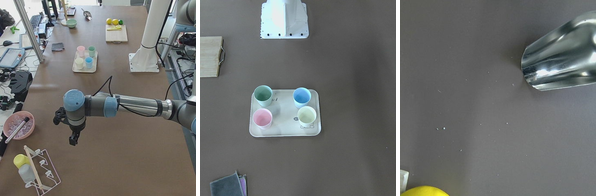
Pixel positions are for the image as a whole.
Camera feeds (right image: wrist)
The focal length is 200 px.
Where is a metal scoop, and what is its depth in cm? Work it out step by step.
Pixel: (576, 52)
Edges: (562, 25), (592, 83)
Size in pixels = sqrt((592 - 562)^2 + (83 - 25)^2) = 65 px
Real size ≈ 9.6 cm
Depth = focal length * real size / size in pixels = 200 * 9.6 / 65 = 29.5 cm
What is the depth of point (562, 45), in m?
0.292
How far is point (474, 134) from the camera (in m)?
0.328
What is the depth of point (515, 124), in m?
0.326
